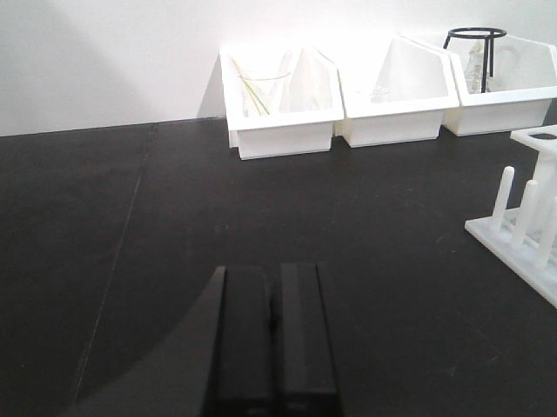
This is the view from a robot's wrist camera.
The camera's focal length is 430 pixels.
Need depth of the point at <426, 191> from the camera. (in cm) Roughly is fine. Say it as you would aloud.
Fifty centimetres
The point at <426, 191> from the point at <199, 300>, distance (cm)? Roughly is fine. Say it as you would aloud.
Forty-five centimetres
The point at <321, 278> is it farther from camera than the point at <104, 359>?
No
distance from camera to the point at <440, 282> (cm)? Roughly is fine. Say it as you would aloud.
Thirty-six centimetres
Tell me how far into the scene the point at <199, 300> sits, measured from the camera. (in cm) Roughly is fine. Say it as you would aloud.
Ten centimetres
Estimate the camera's range to the point at <435, 350>. (in cm) Roughly is fine. Say it as you would aloud.
Thirty centimetres
How far does the camera sit from the point at <427, 17> (cm)? Roughly is fine. Say it as you would aloud.
Seventy-six centimetres
